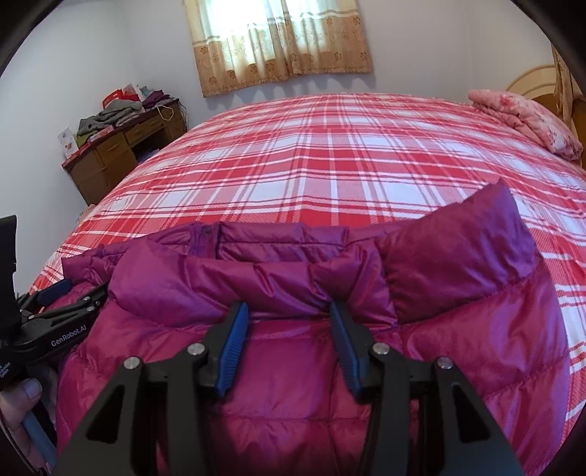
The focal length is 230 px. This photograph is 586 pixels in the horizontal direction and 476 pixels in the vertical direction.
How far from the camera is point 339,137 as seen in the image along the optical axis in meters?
0.368

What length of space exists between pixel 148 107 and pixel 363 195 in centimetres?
215.9

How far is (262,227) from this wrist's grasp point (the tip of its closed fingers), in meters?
0.052

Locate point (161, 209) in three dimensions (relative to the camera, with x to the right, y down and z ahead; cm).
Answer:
(-19.0, -6.2, 30.2)

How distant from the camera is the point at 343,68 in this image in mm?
1315

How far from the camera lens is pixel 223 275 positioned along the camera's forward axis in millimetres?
114

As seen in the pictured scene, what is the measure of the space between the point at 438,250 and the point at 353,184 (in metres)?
0.170

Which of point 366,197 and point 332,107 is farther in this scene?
point 332,107

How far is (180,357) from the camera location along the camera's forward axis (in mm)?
68

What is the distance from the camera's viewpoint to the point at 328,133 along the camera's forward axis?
15.42 inches

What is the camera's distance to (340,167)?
0.281 m

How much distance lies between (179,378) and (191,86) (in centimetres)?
241.4

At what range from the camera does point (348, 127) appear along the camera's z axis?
1.348 ft

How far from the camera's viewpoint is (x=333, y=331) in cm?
10.2

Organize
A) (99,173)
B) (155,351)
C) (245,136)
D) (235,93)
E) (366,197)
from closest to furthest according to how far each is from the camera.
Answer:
(155,351)
(366,197)
(245,136)
(99,173)
(235,93)

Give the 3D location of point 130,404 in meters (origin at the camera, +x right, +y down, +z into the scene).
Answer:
(-0.046, 0.046, 0.043)

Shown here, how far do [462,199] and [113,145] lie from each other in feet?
6.085

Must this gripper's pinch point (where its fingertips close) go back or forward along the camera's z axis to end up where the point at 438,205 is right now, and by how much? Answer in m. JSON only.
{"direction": "forward", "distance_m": 0.065}

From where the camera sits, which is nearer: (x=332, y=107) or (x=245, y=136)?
(x=245, y=136)

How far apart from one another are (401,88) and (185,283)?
2.116 metres

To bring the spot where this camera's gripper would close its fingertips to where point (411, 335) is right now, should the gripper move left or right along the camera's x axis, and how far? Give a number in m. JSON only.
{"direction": "right", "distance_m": 0.065}

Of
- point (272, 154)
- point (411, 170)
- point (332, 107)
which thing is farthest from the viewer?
point (332, 107)

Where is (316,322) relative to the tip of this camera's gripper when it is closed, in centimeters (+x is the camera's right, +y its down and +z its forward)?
(1.6, 0.3, -1.3)

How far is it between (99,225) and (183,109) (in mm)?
2127

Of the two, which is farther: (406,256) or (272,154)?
(272,154)

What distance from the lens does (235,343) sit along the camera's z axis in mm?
87

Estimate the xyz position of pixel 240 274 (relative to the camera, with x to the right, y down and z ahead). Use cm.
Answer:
(-2.4, 1.3, 11.3)
